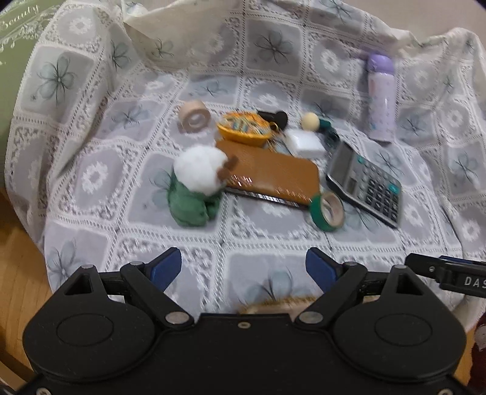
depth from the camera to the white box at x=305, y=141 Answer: 34.0 cm
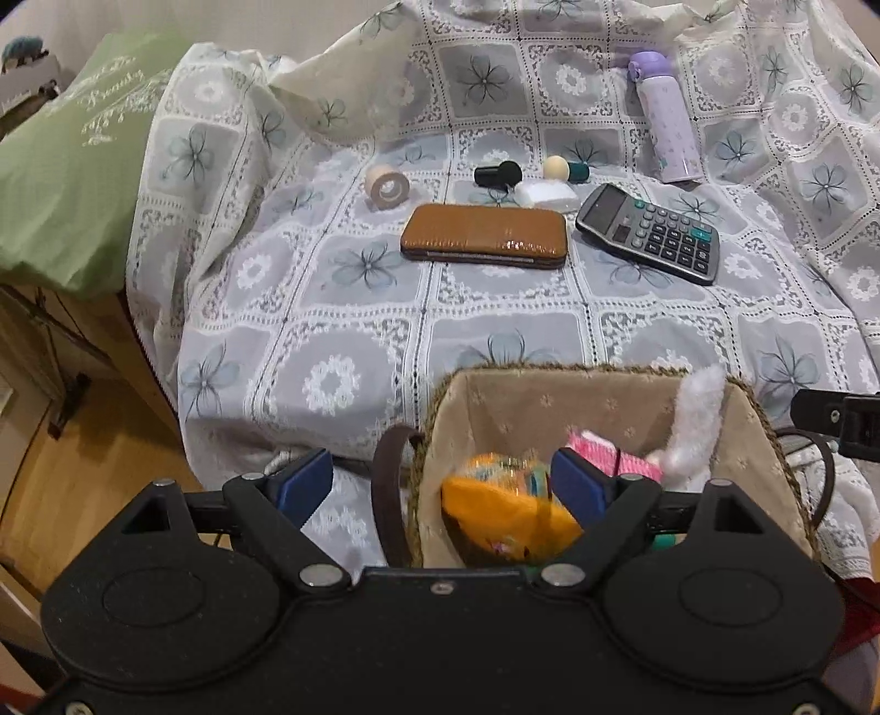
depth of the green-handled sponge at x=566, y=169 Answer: 44.0 cm
